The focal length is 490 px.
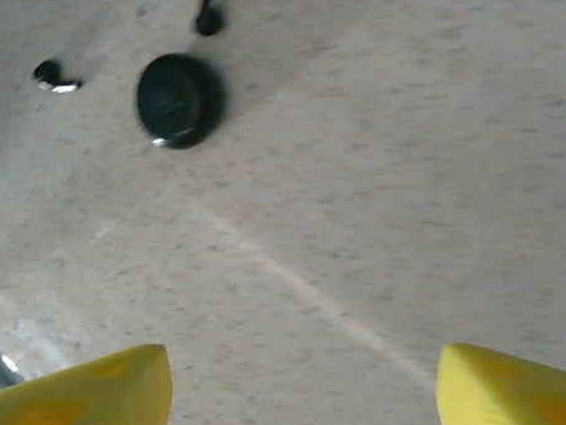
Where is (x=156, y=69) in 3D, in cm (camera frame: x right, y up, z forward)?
(-6.4, 7.3, 24.6)

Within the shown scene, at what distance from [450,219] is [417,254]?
0.022 m

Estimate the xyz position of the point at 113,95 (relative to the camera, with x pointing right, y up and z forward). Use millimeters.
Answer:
(-99, 69, 285)

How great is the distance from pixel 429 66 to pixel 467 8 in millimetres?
28

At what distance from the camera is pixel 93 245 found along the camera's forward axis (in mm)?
314

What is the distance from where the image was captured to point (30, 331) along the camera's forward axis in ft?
1.170

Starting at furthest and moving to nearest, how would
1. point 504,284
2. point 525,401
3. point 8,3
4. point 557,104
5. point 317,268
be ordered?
point 8,3 → point 317,268 → point 504,284 → point 557,104 → point 525,401

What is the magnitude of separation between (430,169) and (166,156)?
0.145 metres

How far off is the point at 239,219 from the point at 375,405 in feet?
0.380

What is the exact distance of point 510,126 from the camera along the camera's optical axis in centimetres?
19.5

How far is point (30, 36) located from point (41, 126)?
2.24 inches

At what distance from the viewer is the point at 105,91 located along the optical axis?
11.30 inches

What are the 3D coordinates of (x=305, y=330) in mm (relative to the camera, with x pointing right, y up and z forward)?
(12, -61, 255)

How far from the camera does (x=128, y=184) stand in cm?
29.1

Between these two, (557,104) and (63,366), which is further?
(63,366)

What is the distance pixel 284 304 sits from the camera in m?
0.258

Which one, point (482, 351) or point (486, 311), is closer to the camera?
point (482, 351)

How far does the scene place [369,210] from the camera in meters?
0.229

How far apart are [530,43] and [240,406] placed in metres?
0.235

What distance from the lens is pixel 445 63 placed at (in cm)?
20.2

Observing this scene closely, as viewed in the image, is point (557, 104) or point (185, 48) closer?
point (557, 104)

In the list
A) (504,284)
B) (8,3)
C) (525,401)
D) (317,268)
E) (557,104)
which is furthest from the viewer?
(8,3)

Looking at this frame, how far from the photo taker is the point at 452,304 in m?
0.219
